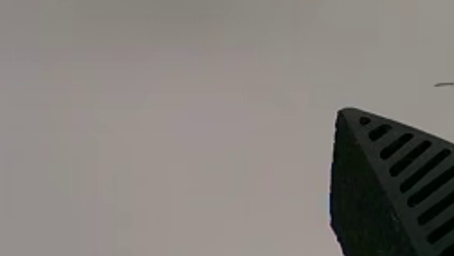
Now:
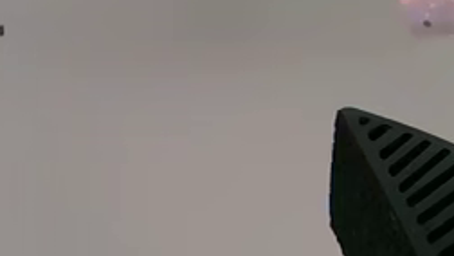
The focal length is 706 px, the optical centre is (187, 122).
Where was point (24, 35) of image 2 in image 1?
out of view
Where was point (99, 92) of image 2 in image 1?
[59, 34]
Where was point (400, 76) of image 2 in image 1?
[388, 7]
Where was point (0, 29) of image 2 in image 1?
out of view
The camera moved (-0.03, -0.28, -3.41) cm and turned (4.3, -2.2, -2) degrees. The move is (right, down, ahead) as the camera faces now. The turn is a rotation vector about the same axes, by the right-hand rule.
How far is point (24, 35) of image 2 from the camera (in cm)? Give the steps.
In image 1: out of view, so can't triangulate
Estimated depth ≈ 37.2 cm
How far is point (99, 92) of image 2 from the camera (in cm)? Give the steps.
In image 1: (59, 34)
Lens distortion: small
With the camera's turn undone = (59, 34) rotated by (-4.3, 2.2, 2) degrees = (90, 84)
Disparity in x = 90 - 99 = -9 px, too small to triangulate
Estimated depth ≈ 36.7 cm
